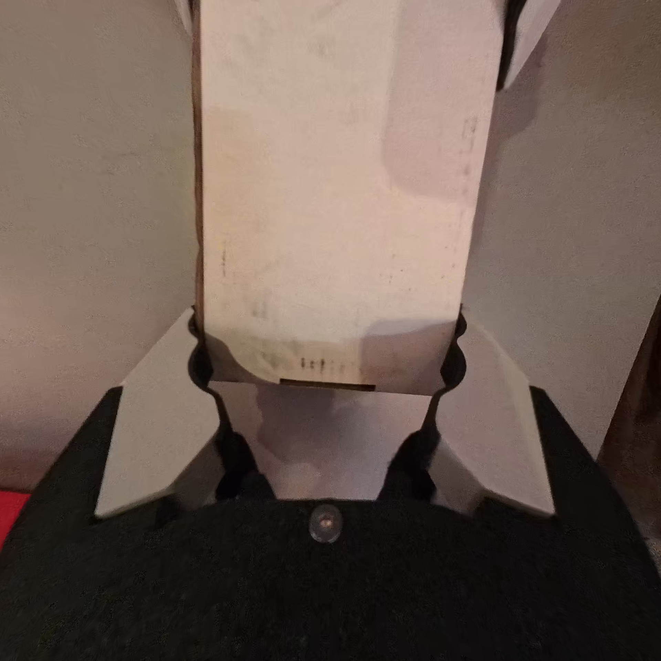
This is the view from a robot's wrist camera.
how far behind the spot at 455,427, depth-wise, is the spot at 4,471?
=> Around 10.8 cm.
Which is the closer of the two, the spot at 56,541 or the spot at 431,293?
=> The spot at 56,541.
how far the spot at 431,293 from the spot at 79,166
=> Around 19.2 cm.
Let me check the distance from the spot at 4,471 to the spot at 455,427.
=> Around 27.5 cm.
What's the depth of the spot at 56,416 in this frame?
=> Around 17.4 cm.
